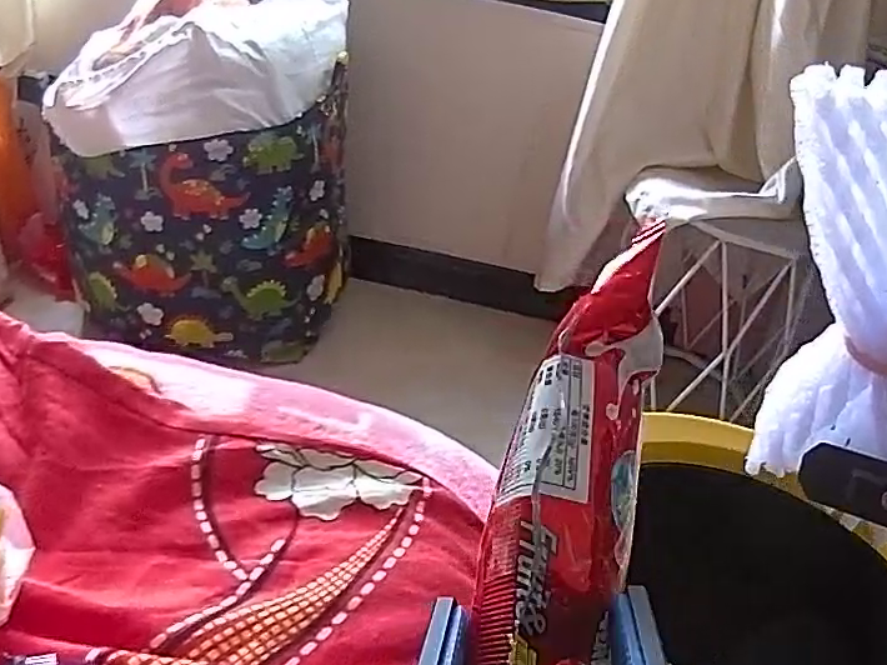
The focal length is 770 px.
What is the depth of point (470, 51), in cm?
132.3
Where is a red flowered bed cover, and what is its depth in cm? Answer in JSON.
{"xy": [232, 546], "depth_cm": 31.5}
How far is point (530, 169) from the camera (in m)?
1.45
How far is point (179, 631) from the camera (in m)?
0.27
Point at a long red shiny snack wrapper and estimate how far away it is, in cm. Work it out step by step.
Pixel: (570, 509)
Endpoints: (489, 509), (633, 523)
Size in the image = sqrt((633 - 489)^2 + (523 - 509)^2) = 145 px
Physical size: about 2.4 cm
Depth = focal length * physical size / size in the image = 770 * 2.4 / 145 = 12.7 cm
